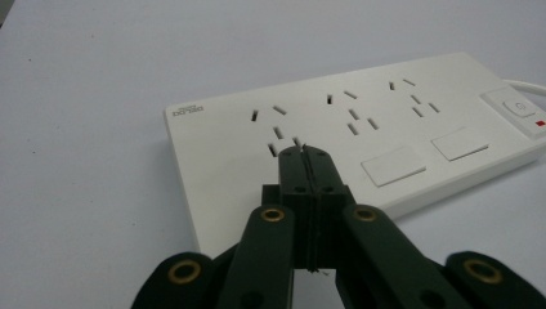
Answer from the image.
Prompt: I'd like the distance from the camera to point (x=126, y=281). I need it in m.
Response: about 0.112 m

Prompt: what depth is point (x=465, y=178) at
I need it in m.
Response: about 0.137 m

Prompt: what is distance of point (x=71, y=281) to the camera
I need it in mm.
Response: about 110 mm

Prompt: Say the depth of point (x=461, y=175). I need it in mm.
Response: about 133 mm

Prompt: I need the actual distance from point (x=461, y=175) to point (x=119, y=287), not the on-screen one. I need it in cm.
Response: about 15.9 cm

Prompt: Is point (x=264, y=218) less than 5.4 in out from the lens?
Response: yep

